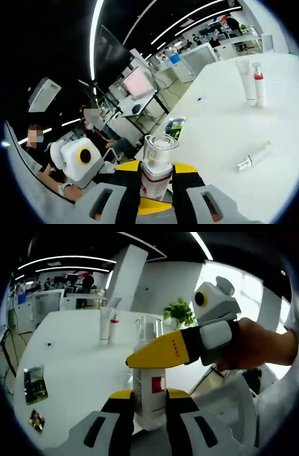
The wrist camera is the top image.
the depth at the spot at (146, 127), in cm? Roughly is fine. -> The camera is 232 cm from the spot at (146, 127).
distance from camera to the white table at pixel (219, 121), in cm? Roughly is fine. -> Around 33 cm.
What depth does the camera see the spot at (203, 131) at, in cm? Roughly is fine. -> The spot at (203, 131) sits about 36 cm away.
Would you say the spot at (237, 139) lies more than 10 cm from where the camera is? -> yes
